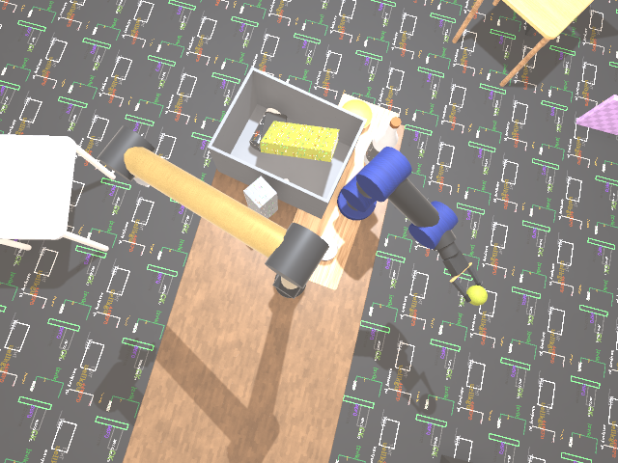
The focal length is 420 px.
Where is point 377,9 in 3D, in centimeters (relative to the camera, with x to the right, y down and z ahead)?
(40.5, -132.5, 248.9)

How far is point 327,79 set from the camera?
2382 mm

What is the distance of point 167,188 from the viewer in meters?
0.821

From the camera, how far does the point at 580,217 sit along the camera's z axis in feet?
7.601

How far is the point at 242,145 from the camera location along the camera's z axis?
1.492m

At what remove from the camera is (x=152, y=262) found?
2.127 meters

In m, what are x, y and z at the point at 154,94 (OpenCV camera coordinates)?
(-0.848, -0.757, 2.301)

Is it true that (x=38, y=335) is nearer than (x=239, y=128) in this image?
No

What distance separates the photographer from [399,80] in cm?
240.8

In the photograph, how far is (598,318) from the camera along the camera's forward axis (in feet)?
7.264

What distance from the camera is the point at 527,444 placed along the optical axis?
2072mm

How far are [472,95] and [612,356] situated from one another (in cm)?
159.5

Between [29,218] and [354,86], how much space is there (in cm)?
173.6

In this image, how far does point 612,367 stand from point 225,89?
253.8 cm

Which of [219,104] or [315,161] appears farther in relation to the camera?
[219,104]

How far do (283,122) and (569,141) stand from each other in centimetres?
188.4

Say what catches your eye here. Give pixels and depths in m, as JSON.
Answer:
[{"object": "box", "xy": [262, 198], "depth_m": 1.246}, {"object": "bottle", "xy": [382, 139], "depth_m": 1.303}, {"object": "book", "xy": [300, 141], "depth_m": 1.294}]

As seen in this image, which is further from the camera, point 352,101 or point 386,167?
point 352,101
